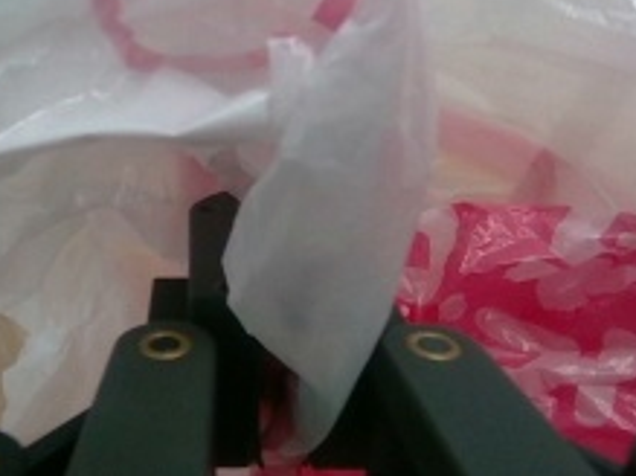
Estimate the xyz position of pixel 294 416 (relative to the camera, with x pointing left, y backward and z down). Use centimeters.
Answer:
(0.3, -8.2, 2.3)

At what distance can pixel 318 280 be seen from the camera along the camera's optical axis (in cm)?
7.6

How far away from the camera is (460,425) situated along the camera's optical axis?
0.210ft

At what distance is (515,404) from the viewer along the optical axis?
0.223ft

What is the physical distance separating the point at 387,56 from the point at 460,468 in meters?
0.04

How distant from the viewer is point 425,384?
2.76 inches

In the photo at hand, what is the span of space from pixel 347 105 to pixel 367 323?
25 mm

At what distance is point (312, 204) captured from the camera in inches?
2.89

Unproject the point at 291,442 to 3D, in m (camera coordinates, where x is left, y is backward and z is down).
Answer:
(0.004, -0.082, 0.026)

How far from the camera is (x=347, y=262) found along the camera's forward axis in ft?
0.25

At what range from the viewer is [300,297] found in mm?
77

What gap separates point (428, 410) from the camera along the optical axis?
0.07 metres

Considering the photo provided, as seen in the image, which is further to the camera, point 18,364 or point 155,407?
point 18,364

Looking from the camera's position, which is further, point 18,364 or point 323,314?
point 18,364

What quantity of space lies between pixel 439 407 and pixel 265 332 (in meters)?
0.02

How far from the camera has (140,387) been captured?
6.5 centimetres

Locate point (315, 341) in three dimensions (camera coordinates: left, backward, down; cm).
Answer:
(0.1, -7.8, 1.2)

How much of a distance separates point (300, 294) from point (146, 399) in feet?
0.07

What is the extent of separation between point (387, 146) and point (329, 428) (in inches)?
1.37

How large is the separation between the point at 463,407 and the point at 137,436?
0.105 ft
